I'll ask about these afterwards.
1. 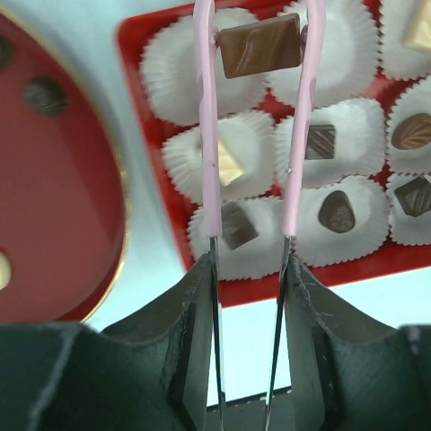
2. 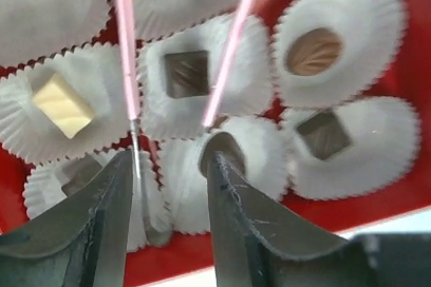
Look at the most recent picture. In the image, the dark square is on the right.
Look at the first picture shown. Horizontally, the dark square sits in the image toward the right.
